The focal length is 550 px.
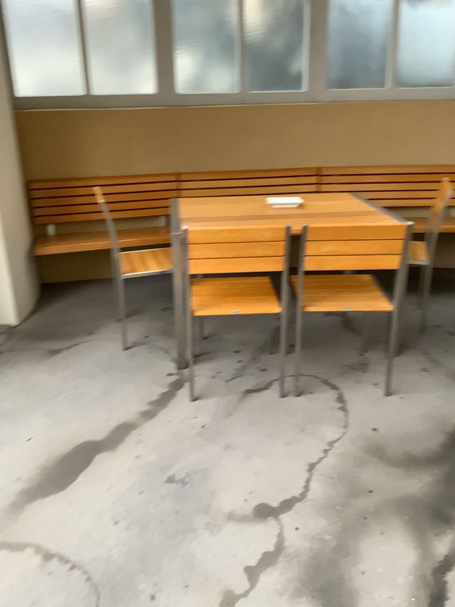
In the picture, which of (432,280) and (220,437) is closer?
(220,437)

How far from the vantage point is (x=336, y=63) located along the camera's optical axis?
4.13 m

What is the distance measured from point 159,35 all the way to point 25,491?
127 inches

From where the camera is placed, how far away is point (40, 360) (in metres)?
3.01

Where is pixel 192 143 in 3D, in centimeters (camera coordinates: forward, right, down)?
(409, -26, -120)

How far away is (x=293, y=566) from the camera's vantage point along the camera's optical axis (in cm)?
169

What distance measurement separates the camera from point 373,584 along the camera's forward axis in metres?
1.63

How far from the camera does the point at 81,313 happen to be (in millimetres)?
3624

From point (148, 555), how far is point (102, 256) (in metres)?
2.67

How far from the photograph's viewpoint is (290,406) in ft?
8.35

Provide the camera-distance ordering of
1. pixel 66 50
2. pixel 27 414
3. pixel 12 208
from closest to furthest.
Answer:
1. pixel 27 414
2. pixel 12 208
3. pixel 66 50

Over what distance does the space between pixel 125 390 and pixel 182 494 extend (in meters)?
0.81

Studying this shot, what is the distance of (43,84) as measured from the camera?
384 centimetres

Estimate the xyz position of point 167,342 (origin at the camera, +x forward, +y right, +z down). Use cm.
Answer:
(321, -36, 23)

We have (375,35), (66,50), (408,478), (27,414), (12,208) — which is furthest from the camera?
(375,35)

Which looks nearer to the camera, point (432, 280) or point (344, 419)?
point (344, 419)

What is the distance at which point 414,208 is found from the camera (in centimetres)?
380

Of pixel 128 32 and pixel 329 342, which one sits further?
pixel 128 32

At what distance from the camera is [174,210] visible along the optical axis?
2.48 meters

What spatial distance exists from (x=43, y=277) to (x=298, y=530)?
2.89m

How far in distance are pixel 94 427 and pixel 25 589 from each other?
0.82 meters

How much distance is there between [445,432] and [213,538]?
113cm

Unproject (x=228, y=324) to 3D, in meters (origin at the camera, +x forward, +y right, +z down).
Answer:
(3.27, 0.01, 0.12)
